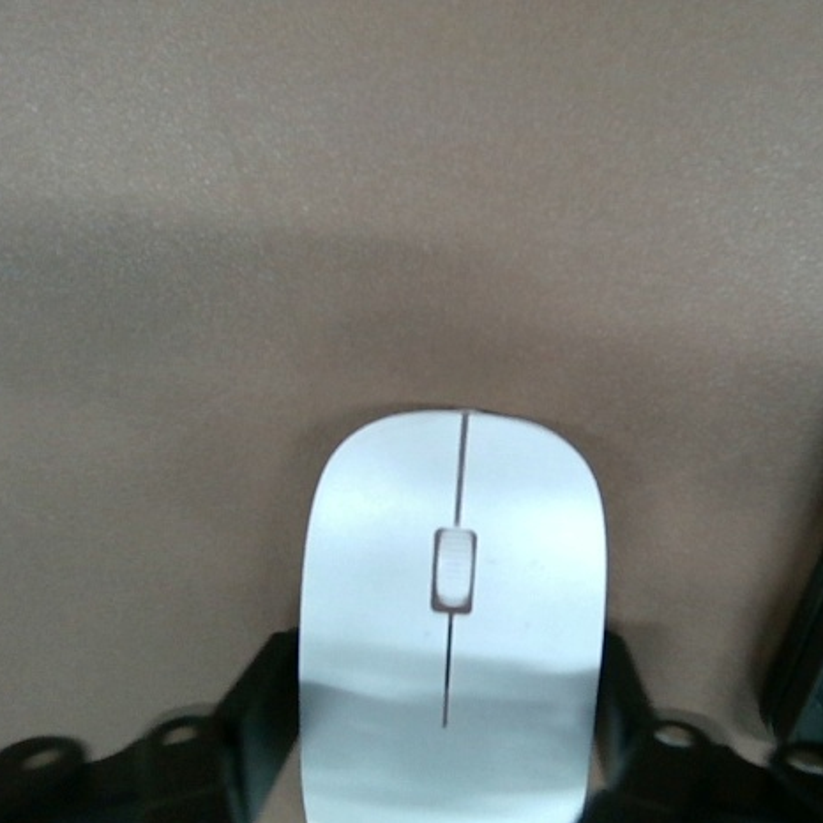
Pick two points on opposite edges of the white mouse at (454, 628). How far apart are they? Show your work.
Actual span ≈ 5.8 cm
Edge pixels: (301, 628), (603, 628)
Span in pixels = 603 − 301 = 302 px
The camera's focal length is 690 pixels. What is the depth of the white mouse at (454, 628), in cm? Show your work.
Depth = focal length × actual span / span in pixels = 690 × 5.8 / 302 = 13.3 cm
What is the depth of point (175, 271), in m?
0.135
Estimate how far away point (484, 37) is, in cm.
12.4
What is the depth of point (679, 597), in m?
0.146
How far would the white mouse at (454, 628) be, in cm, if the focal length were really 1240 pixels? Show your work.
Depth = focal length × actual span / span in pixels = 1240 × 5.8 / 302 = 23.8 cm
